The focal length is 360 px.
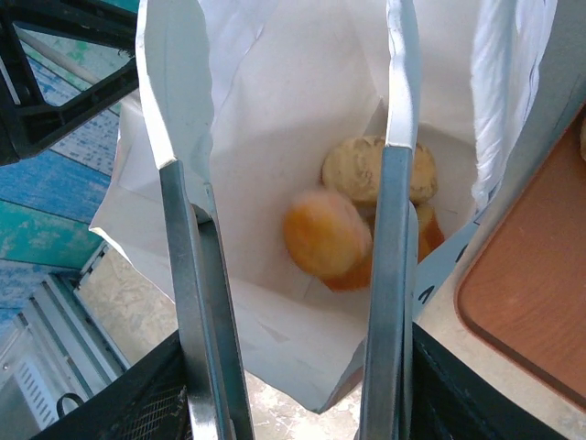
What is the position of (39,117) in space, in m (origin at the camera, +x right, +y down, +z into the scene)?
(-0.087, -0.035, 0.122)

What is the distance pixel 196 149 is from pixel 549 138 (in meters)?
0.354

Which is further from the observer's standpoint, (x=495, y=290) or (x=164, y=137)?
(x=495, y=290)

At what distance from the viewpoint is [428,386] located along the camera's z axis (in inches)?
2.84

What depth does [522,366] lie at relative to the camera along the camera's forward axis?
29.1 centimetres

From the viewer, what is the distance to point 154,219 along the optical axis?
158 mm

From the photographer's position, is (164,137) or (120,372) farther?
(120,372)

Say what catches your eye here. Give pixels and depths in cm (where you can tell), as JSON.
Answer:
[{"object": "blurred orange bun", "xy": [326, 234]}, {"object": "paler roll", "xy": [371, 170], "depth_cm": 28.4}]

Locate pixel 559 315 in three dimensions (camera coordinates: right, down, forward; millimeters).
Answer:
(218, 80, 290)

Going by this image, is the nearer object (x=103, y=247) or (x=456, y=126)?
(x=456, y=126)

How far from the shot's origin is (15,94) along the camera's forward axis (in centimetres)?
12.0

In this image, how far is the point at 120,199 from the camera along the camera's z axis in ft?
0.502

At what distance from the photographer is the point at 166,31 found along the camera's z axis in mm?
104

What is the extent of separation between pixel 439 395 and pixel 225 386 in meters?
0.047

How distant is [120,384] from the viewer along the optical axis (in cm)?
6.3

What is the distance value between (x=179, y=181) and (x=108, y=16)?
10.1 centimetres

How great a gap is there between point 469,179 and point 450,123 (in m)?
0.056

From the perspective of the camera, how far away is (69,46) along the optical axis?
1.286ft
